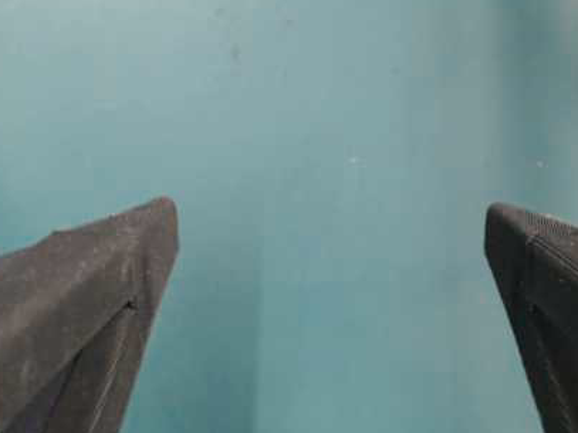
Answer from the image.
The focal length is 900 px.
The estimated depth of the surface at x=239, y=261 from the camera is 227 millimeters.
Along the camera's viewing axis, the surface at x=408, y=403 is 216 millimeters out.
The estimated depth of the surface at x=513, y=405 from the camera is 216 millimeters.
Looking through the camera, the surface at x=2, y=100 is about 242 millimeters away.
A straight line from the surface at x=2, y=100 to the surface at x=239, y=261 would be 78 millimeters long.
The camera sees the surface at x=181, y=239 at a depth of 229 millimeters.
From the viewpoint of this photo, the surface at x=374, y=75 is 246 millimeters away.
